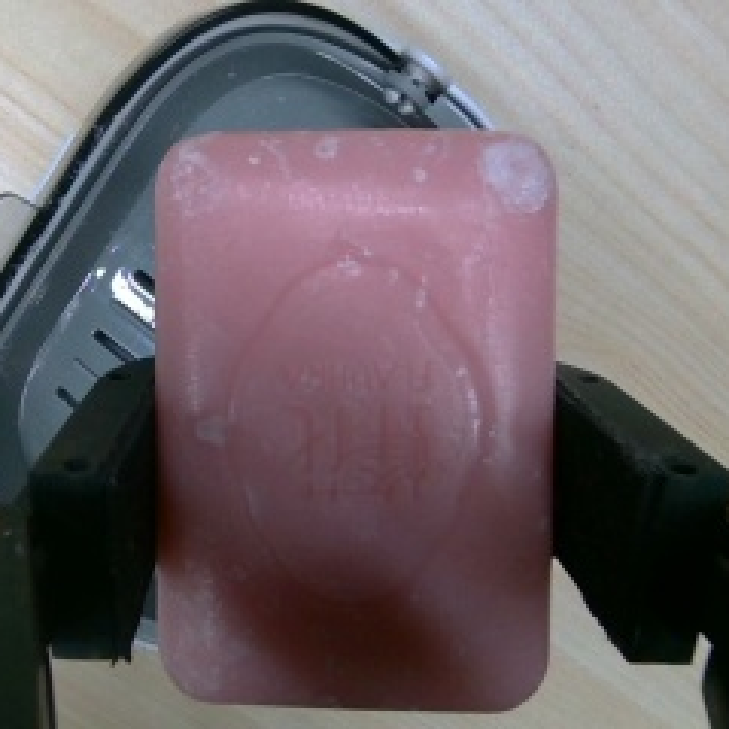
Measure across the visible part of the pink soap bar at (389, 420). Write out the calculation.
Actual span ≈ 4.9 cm
Edge pixels: (159, 420), (551, 420)
Apparent span = 551 - 159 = 392 px
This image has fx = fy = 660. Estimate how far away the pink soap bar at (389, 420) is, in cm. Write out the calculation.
Distance from the camera = focal length * actual span / apparent span = 660 * 4.9 / 392 = 8.3 cm
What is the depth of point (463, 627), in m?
0.083
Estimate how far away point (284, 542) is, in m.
0.083
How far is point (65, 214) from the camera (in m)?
0.127
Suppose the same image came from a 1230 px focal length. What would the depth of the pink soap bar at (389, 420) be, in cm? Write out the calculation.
Distance from the camera = focal length * actual span / apparent span = 1230 * 4.9 / 392 = 15.4 cm
